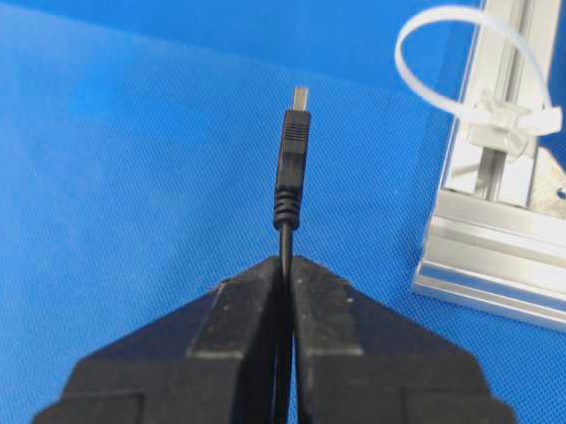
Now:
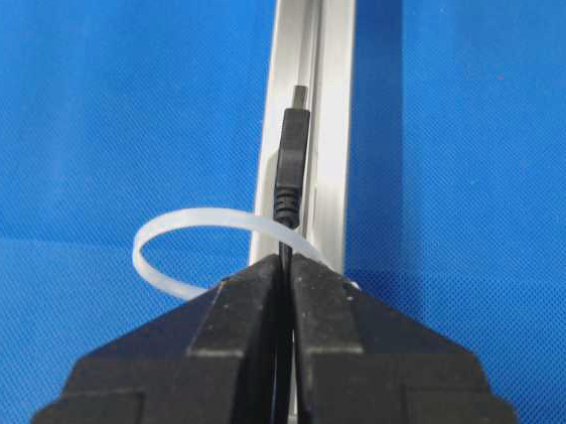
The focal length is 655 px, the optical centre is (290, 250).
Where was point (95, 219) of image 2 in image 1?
[324, 56]
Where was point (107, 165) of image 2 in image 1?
[337, 17]
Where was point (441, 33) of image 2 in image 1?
out of view
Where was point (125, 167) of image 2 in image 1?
[352, 21]
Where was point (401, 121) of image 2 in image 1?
out of view
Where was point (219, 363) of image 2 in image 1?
on the gripper
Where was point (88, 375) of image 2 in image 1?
on the gripper
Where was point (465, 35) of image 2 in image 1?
out of view
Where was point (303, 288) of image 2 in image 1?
on the gripper
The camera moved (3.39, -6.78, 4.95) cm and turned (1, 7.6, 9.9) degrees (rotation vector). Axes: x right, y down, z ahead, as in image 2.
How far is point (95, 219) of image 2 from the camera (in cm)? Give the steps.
In image 1: (324, 56)
Lens distortion: small
Corrected for the turn = (324, 56) rotated by (-1, -7.6, -9.9) degrees = (204, 72)
Parallax in y = 72 − 219 = -147 px
Pixels from centre = 72 − 250 = -178 px
Depth = (focal length × move down − pixels from centre × move ahead) ÷ parallax = (655 × (-6.78) − (-178) × 4.95) ÷ (-147) = (-4440.9 − (-881.1)) ÷ (-147) = -3559.8 ÷ (-147) = 24.2 cm
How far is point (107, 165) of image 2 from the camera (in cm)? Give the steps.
In image 1: (337, 17)
Lens distortion: small
Corrected for the turn = (337, 17) rotated by (-1, -7.6, -9.9) degrees = (211, 32)
Parallax in y = 32 − 165 = -133 px
Pixels from centre = 32 − 250 = -218 px
Depth = (focal length × move down − pixels from centre × move ahead) ÷ parallax = (655 × (-6.78) − (-218) × 4.95) ÷ (-133) = (-4440.9 − (-1079.1)) ÷ (-133) = -3361.8 ÷ (-133) = 25.3 cm
